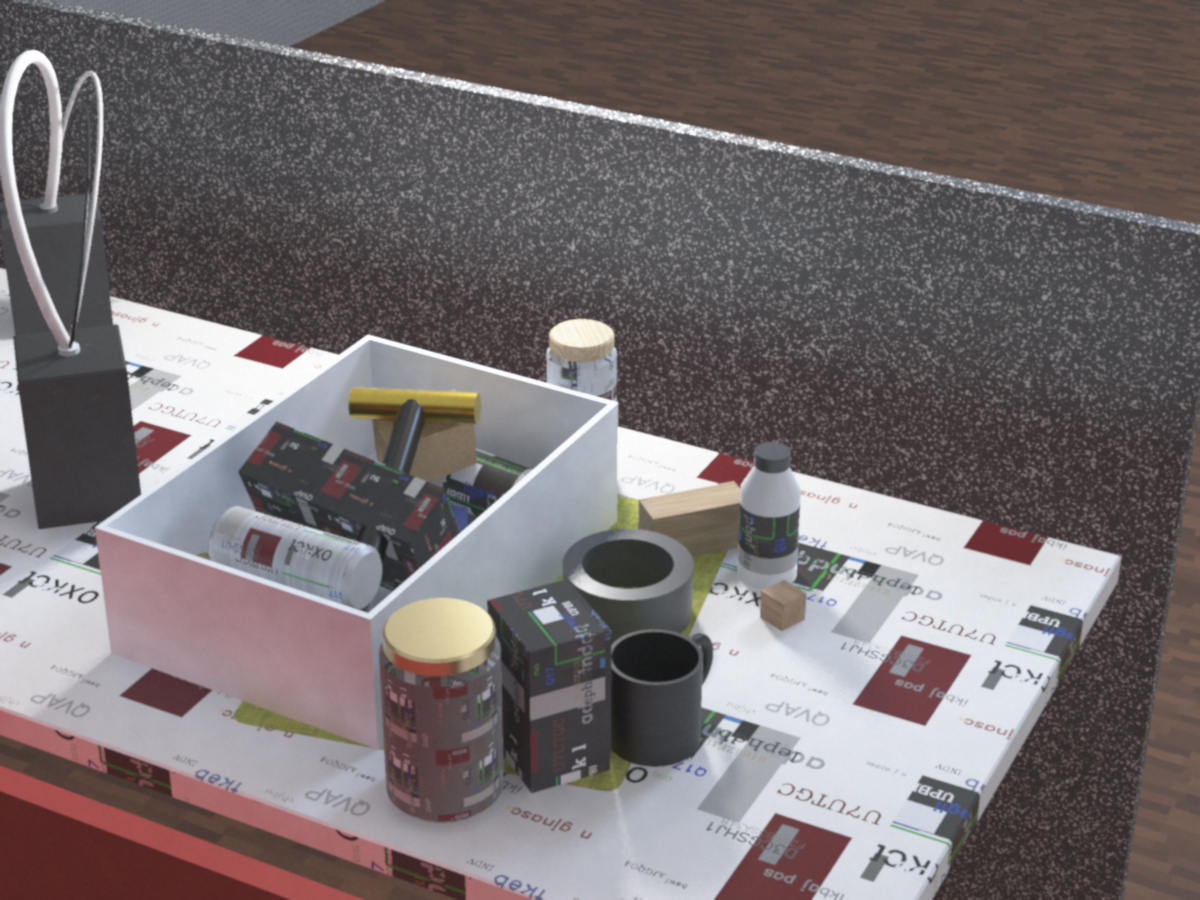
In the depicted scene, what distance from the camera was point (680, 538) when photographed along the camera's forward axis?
1.954m

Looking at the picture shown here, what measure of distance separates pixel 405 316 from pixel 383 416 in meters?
0.548

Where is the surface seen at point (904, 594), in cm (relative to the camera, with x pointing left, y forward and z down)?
(-25.8, 192.0, 12.2)

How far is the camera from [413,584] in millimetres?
1717

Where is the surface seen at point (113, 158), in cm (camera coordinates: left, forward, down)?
(55.0, 256.5, -32.9)

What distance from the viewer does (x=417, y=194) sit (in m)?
2.386

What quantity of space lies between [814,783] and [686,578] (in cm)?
22.9

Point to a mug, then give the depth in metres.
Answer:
[658,695], 1.682 metres

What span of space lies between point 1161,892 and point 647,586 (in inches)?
43.45

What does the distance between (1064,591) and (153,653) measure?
2.494 ft

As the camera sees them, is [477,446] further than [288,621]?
Yes

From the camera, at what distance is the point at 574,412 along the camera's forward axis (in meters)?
1.981

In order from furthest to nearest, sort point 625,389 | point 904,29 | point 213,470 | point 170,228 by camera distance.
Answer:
point 904,29, point 170,228, point 625,389, point 213,470

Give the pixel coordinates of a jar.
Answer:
(441, 709)

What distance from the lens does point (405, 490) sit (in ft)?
6.024

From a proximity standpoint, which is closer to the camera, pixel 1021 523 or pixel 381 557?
pixel 381 557

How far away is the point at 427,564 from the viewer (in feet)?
5.698

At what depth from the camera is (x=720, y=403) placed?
2.324 metres

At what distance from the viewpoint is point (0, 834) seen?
144.3 cm
